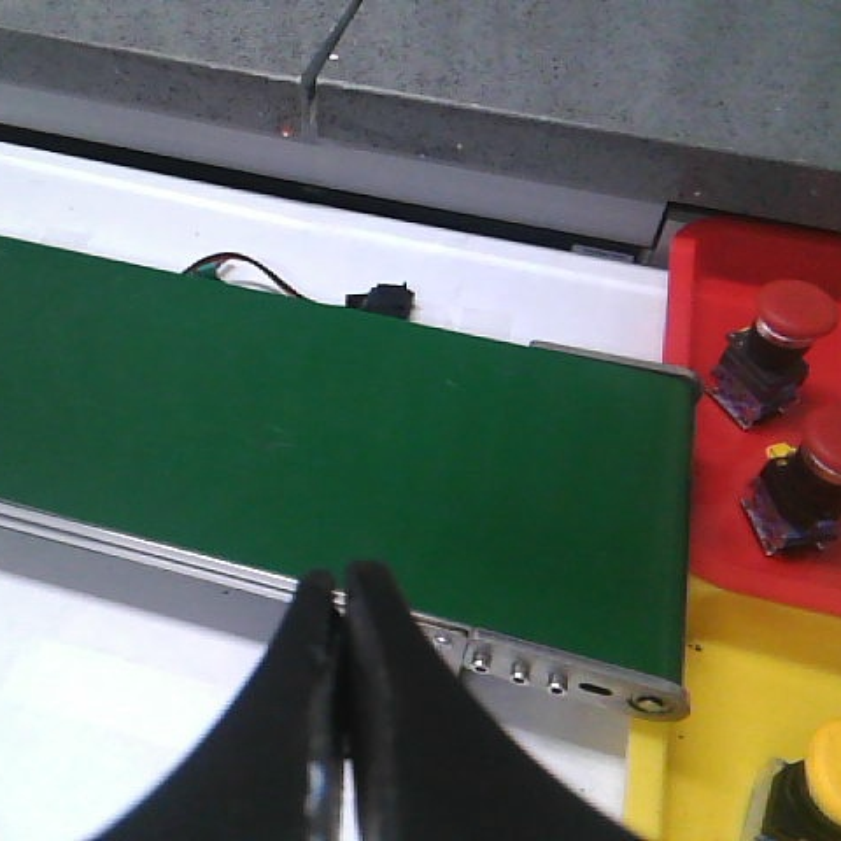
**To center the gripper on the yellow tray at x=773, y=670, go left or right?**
Right.

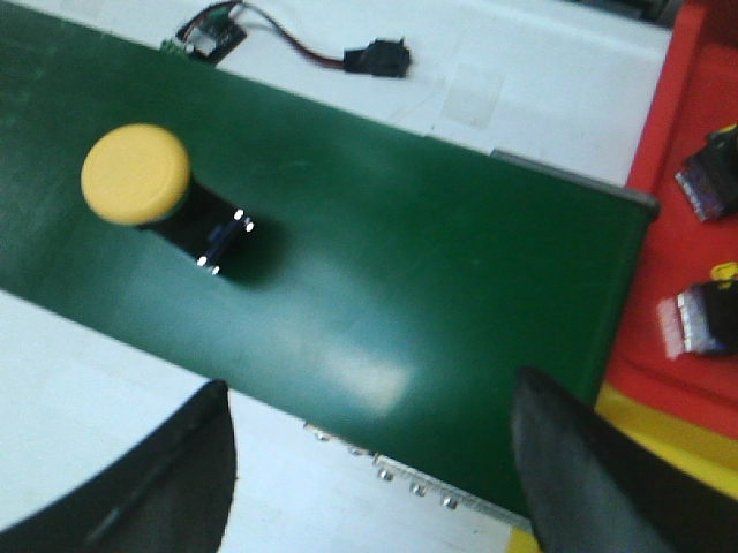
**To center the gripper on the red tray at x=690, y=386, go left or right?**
Right.

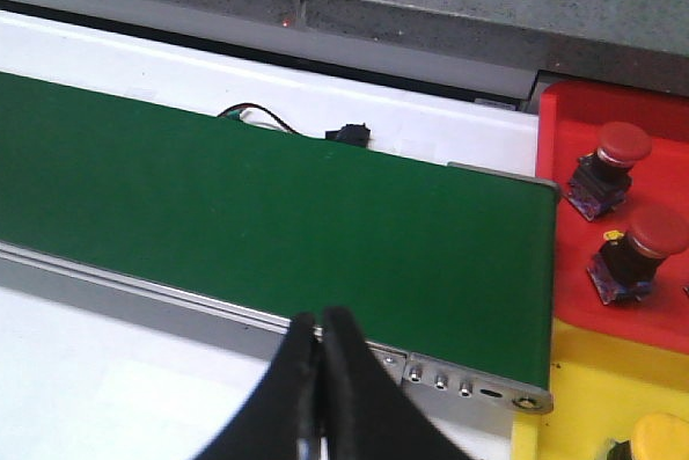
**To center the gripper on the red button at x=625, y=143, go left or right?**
Right.

